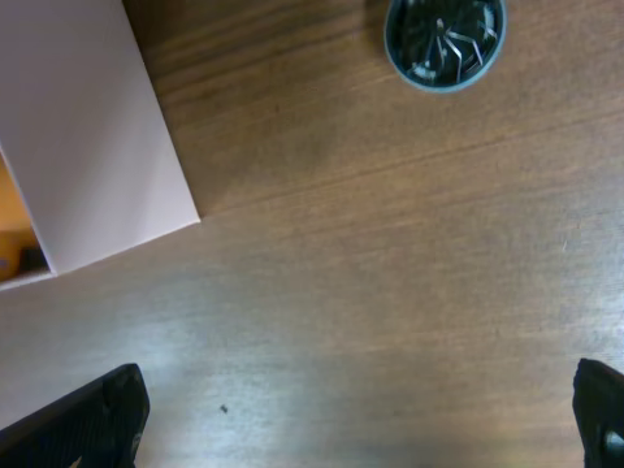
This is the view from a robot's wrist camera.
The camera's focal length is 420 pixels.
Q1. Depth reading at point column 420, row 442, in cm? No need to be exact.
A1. Roughly 27 cm

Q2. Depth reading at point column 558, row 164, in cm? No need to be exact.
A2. Roughly 20 cm

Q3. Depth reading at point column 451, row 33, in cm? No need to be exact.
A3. Roughly 17 cm

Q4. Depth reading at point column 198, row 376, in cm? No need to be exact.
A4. Roughly 32 cm

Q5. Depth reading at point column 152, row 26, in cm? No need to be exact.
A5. Roughly 26 cm

